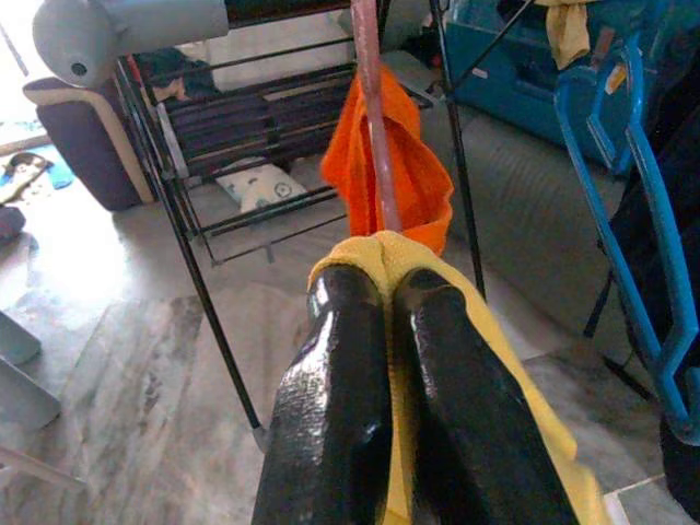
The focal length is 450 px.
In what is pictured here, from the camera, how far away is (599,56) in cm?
69.6

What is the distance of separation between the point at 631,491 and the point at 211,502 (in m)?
0.739

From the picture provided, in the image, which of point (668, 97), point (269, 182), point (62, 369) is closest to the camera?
point (668, 97)

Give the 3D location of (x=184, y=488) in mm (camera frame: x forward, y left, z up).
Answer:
(817, 312, -420)

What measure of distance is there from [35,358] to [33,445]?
0.253 meters

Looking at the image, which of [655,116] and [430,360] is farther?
[655,116]

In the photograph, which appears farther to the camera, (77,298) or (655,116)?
(77,298)

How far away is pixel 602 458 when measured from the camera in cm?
80.7

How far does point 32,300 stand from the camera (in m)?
1.236

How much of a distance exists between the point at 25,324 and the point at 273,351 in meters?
0.697

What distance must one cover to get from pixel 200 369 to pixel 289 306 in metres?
0.260

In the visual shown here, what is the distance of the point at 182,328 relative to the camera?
110.3 cm

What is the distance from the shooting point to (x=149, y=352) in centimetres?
105.6

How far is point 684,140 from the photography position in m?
0.372

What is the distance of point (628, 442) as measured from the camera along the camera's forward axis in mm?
825

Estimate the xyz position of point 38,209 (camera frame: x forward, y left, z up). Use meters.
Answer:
(1.589, 1.133, 0.189)

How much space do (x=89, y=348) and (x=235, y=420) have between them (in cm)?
45.9

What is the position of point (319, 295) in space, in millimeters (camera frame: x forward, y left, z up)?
(78, 6, -6)

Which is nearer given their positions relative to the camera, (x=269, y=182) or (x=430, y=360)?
(x=430, y=360)

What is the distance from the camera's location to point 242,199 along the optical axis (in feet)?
4.706

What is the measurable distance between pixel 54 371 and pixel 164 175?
67.4 centimetres

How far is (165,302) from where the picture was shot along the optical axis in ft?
3.867

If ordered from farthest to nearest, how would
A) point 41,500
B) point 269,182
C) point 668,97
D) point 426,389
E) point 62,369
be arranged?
point 269,182
point 62,369
point 41,500
point 668,97
point 426,389
